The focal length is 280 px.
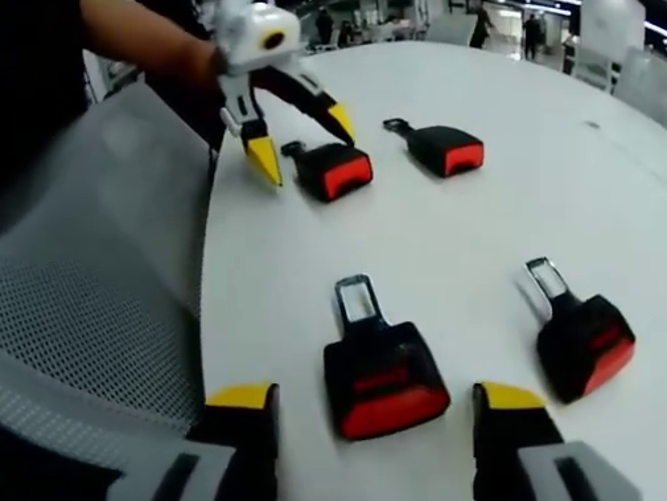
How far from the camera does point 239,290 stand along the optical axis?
7.43 inches

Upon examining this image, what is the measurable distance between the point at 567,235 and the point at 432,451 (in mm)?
181

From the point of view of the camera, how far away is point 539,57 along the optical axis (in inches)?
122.08

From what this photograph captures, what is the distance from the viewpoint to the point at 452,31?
1.157 metres

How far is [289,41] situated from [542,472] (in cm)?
32.8

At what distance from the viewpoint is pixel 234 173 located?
0.326 m

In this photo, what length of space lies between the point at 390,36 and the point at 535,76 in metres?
5.228

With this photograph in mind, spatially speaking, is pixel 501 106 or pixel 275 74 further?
pixel 501 106

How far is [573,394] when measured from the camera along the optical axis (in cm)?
8.2

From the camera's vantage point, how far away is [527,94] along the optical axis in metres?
0.412

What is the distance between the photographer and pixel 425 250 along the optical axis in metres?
0.179

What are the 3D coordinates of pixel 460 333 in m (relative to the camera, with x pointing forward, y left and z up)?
(0.133, -0.067, -0.044)

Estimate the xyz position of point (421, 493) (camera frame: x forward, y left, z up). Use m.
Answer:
(0.082, -0.035, -0.106)

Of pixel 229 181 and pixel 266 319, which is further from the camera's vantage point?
pixel 229 181

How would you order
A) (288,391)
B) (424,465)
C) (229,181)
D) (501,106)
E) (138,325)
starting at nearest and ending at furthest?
(424,465)
(288,391)
(138,325)
(229,181)
(501,106)

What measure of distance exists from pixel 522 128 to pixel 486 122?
0.052 meters

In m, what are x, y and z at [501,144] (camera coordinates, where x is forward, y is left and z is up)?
(0.264, -0.189, 0.126)

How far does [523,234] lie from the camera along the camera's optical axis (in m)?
0.169

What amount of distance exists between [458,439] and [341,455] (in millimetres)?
55

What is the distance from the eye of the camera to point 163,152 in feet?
0.958

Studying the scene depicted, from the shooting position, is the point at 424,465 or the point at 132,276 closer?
the point at 424,465

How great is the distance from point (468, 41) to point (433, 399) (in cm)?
170.0

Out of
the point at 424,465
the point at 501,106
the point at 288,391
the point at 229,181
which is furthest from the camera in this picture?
the point at 501,106
